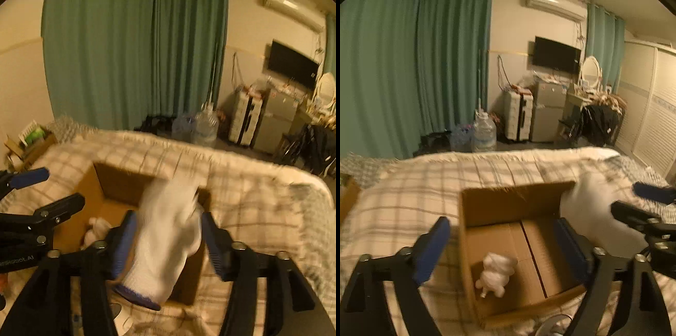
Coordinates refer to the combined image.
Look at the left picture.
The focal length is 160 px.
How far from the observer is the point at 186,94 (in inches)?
80.17

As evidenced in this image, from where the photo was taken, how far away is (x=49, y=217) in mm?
91

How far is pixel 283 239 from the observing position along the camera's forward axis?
0.208m

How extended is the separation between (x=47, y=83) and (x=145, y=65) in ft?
4.617

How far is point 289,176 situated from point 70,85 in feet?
4.219

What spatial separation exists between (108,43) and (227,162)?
1.286 meters

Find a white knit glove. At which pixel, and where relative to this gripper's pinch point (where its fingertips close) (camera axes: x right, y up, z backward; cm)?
(166, 237), offset (-0.3, -2.1, -0.5)

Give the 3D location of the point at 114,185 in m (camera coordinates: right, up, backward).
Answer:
(-0.103, -0.033, -0.294)

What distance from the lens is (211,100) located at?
196.8 centimetres

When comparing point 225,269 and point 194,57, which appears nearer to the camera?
point 225,269

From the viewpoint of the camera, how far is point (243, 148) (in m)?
1.750

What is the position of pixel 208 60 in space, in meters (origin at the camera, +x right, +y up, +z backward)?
(0.516, 1.381, -1.646)

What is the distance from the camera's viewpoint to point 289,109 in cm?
130.8

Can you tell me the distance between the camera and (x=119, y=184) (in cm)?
28.8

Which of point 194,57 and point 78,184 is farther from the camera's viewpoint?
point 194,57

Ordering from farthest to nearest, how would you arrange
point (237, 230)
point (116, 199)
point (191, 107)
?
point (191, 107) > point (116, 199) > point (237, 230)

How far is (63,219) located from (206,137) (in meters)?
1.599

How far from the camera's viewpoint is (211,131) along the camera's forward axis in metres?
1.552
